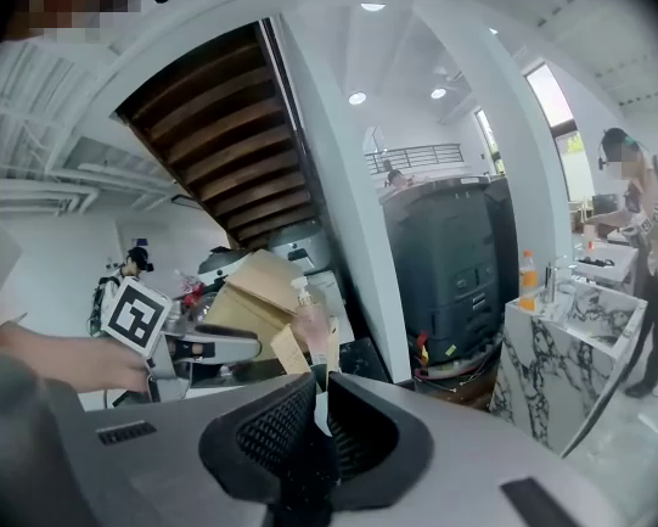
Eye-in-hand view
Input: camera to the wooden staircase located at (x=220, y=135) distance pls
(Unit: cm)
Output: 131.2
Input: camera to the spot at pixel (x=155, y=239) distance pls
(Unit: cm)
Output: 222.5
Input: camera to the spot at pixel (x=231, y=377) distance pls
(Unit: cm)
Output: 51.7
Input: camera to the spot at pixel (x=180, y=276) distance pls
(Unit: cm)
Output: 99.7
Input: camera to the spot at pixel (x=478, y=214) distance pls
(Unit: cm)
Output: 80.2
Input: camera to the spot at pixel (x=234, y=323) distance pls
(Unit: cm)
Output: 54.6
